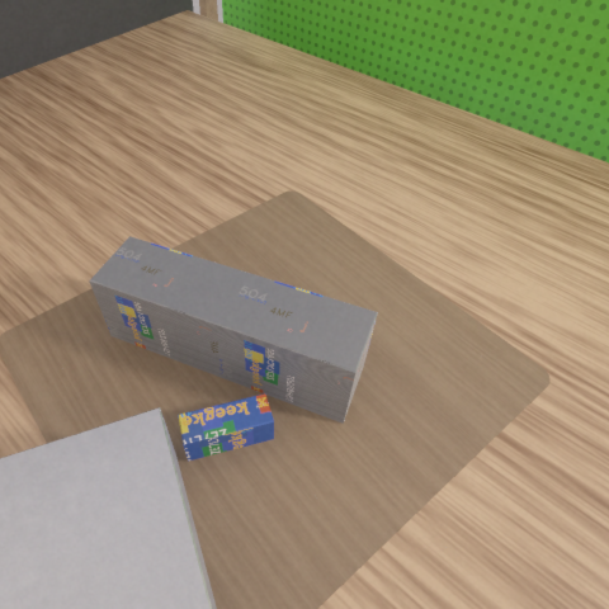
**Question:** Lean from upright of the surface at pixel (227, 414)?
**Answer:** ~90 degrees.

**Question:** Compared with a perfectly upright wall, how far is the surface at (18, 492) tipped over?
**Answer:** ~90 degrees.

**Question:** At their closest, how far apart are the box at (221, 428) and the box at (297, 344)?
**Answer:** ~0.5 in.

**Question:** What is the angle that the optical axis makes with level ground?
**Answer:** ~49 degrees.

